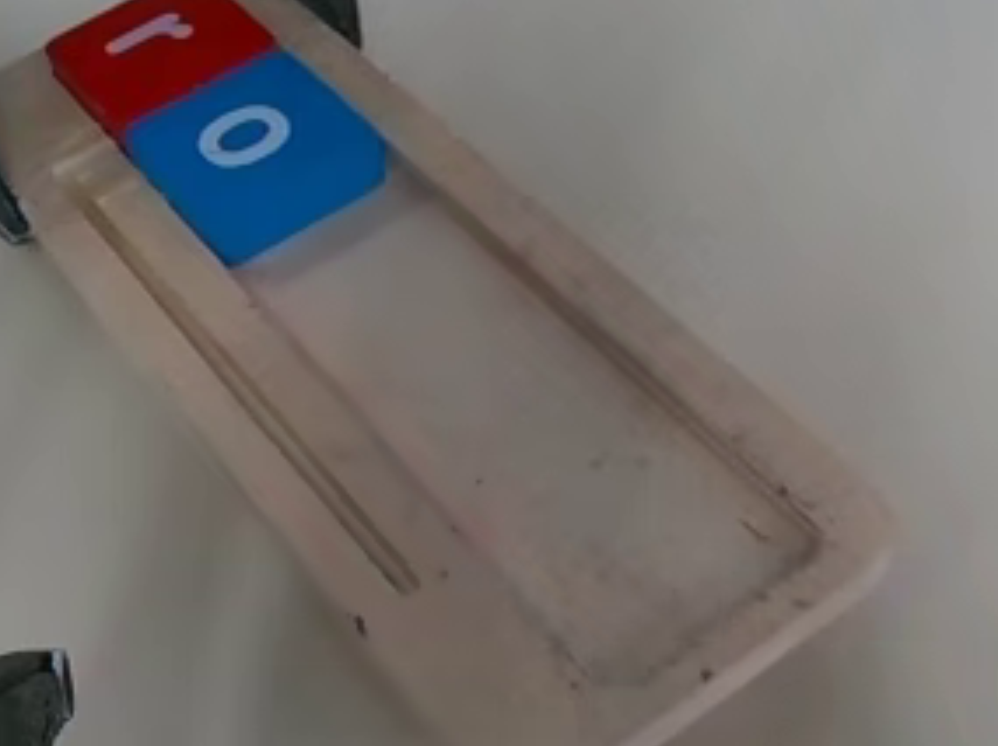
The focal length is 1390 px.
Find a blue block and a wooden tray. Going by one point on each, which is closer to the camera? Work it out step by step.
Blue block: pixel (260, 155), depth ≈ 23.1 cm
Wooden tray: pixel (555, 513), depth ≈ 19.3 cm
Depths: 19.3 < 23.1
Closer to the camera: wooden tray
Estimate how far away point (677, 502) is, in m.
0.191
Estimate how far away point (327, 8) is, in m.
0.250
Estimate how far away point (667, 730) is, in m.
0.175
